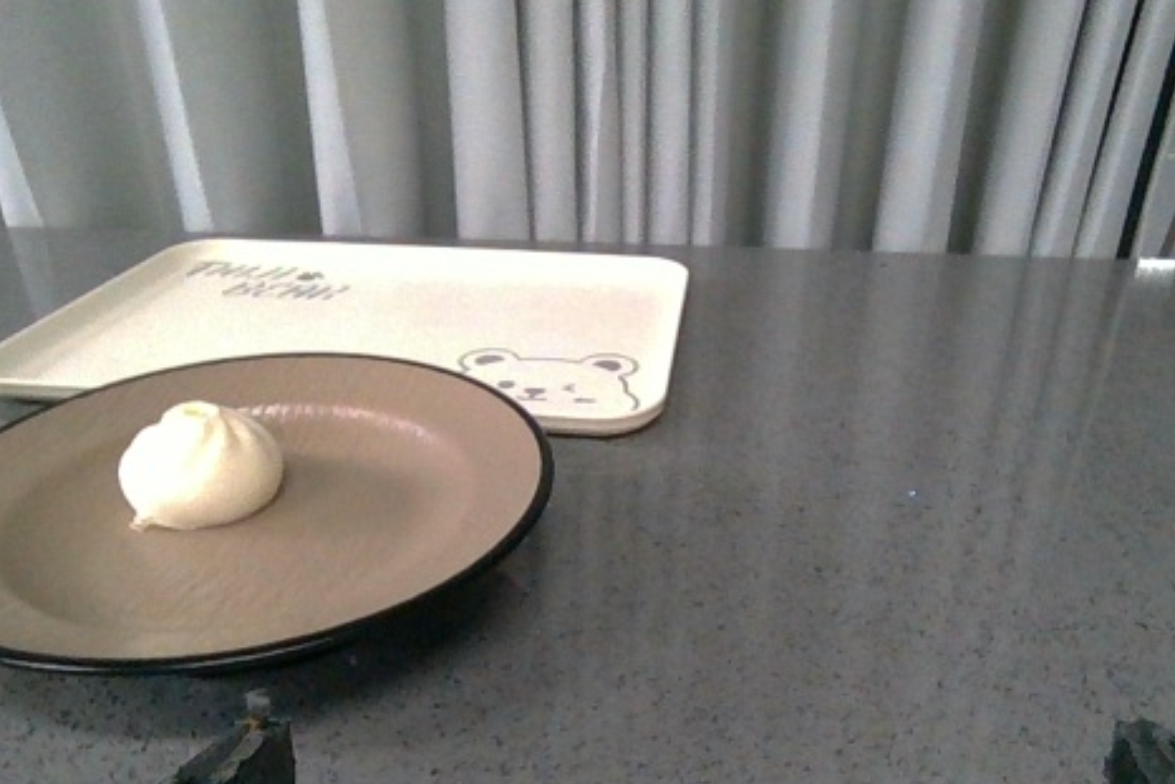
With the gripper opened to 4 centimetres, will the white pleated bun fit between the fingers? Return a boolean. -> false
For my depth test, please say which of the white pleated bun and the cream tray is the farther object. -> the cream tray
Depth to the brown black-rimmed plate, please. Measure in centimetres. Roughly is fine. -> around 37 centimetres
